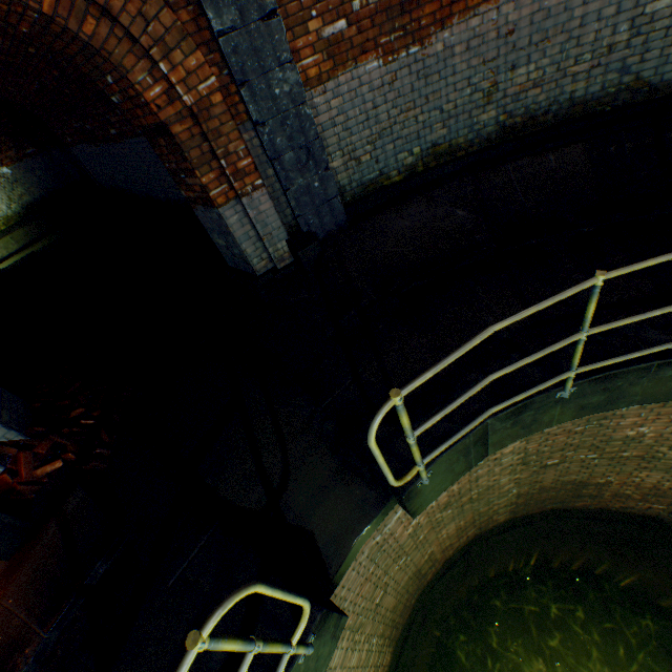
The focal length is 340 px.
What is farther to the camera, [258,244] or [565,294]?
[258,244]

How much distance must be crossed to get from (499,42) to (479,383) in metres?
4.22

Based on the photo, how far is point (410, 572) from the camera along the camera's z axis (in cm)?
520

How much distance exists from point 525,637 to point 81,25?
1519 centimetres

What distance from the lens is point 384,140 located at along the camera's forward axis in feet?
14.8

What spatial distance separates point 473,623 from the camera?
9.84 meters

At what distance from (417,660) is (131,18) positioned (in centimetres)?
1184

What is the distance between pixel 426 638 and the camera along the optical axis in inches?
320

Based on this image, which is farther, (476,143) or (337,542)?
(476,143)

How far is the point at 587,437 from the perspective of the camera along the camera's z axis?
442 centimetres

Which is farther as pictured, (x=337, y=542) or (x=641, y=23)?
(x=641, y=23)

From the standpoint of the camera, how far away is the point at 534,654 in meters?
9.41

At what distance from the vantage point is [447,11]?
373 cm

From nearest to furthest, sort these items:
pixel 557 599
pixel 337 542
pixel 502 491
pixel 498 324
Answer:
pixel 498 324, pixel 337 542, pixel 502 491, pixel 557 599

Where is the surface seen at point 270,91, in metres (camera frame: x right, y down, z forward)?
(-0.71, -2.64, 3.63)

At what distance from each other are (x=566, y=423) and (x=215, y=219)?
5.18 m

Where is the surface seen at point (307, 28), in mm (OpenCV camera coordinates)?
(-308, -3278, 3586)

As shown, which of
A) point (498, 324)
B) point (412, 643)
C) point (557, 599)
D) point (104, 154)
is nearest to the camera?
point (498, 324)

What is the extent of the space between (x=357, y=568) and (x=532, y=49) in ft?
20.6

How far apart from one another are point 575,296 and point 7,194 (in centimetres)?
1927

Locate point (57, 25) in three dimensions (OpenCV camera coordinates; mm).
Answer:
(-2426, -2700, 2924)

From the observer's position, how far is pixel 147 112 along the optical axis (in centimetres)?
359

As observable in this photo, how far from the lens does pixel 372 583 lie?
13.4 feet
